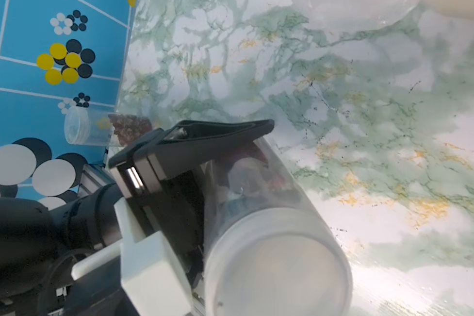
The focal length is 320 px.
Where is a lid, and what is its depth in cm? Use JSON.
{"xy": [277, 267], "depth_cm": 10.9}
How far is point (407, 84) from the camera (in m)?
0.322
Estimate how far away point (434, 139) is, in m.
0.307
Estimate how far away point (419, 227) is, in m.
0.310
